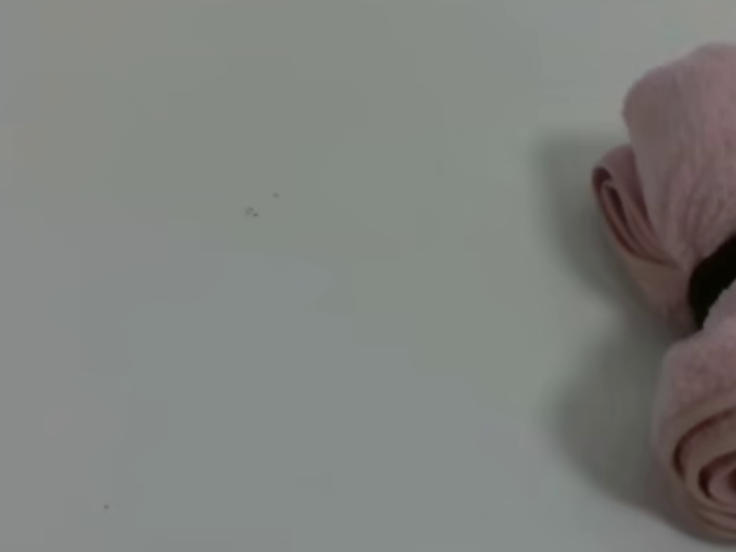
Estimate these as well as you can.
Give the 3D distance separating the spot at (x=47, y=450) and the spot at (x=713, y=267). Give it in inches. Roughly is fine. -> 10 in or so.
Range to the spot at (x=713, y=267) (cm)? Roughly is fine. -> It's 42 cm away.
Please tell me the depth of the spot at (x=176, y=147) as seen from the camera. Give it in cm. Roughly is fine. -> Approximately 52 cm.
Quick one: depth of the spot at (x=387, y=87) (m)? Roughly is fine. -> Roughly 0.54 m from the viewpoint.
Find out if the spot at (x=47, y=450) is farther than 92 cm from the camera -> No
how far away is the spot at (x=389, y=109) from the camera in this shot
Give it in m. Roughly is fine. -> 0.53 m from the camera.
